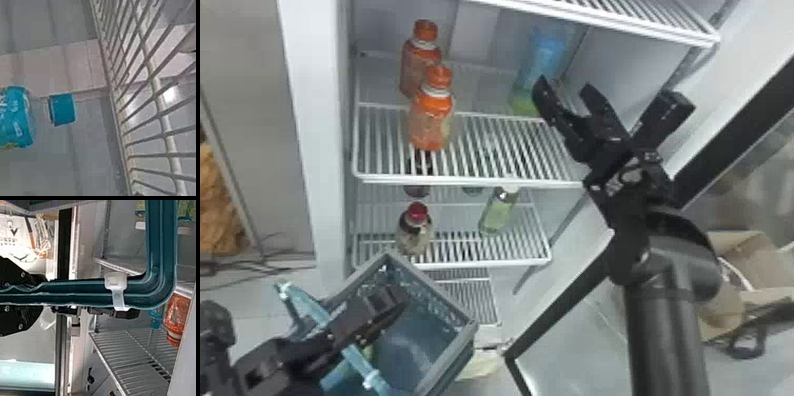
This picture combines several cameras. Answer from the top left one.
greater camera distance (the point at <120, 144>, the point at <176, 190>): The point at <120, 144>
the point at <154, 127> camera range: 40.1 centimeters
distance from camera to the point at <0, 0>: 44.0 centimeters
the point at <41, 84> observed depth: 40.5 centimeters
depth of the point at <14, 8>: 44.0 centimeters
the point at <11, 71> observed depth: 40.5 centimeters
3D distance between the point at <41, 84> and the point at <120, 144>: 15.6 centimeters
